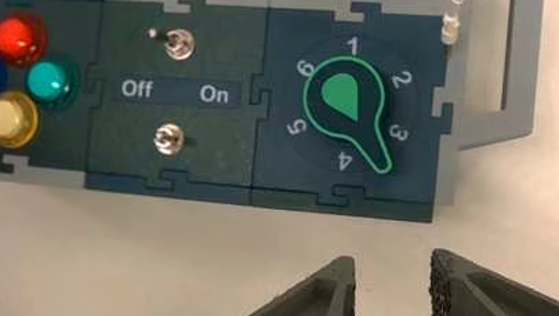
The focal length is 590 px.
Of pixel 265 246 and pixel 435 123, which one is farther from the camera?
pixel 265 246

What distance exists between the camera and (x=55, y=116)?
14.08 inches

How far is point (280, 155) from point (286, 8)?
0.081m

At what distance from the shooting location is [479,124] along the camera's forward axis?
11.69 inches

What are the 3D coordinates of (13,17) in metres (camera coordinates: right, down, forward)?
(-0.153, -0.082, 0.366)

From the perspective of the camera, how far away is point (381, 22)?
0.310 metres

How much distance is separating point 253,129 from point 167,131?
0.049 m

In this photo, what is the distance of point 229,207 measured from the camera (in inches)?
16.53

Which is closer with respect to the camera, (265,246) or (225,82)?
(225,82)

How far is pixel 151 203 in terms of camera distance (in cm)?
43.6

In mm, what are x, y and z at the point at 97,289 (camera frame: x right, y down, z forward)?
(-131, 96, 444)

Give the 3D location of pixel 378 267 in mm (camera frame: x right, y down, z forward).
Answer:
(68, 74, 390)

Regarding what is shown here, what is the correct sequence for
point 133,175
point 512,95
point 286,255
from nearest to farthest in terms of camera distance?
point 512,95 → point 133,175 → point 286,255

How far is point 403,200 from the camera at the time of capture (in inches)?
11.97

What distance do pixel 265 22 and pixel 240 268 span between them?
176 millimetres

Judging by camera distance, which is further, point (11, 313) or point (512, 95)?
point (11, 313)

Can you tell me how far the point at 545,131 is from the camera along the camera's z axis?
1.196ft

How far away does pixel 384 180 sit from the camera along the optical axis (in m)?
0.306

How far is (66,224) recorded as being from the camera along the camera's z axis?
1.486 ft

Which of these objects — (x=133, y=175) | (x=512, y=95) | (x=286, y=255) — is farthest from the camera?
(x=286, y=255)

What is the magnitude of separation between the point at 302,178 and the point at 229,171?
41 millimetres

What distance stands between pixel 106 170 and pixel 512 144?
0.251 meters
